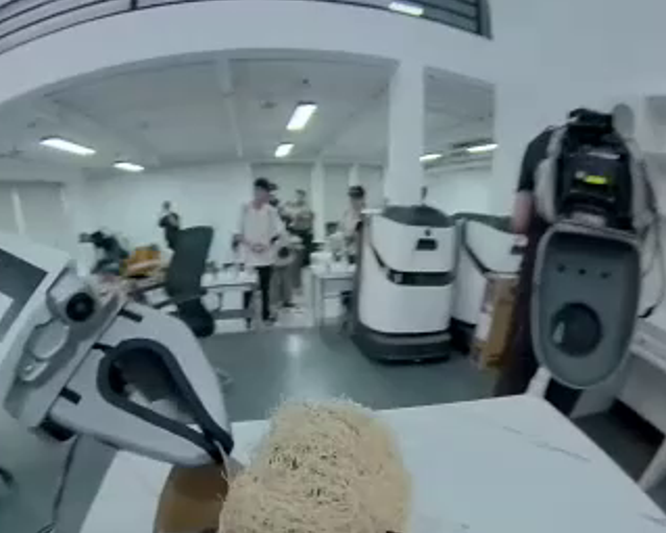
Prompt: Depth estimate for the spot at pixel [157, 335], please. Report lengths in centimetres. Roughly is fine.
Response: Roughly 17 cm.

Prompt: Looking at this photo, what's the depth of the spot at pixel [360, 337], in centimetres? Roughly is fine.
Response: It's about 234 cm away.

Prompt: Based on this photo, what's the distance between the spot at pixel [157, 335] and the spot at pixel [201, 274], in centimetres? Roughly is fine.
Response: ~157 cm

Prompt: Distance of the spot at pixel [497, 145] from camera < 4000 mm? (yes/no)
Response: yes

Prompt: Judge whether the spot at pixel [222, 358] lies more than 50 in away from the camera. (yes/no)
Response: yes

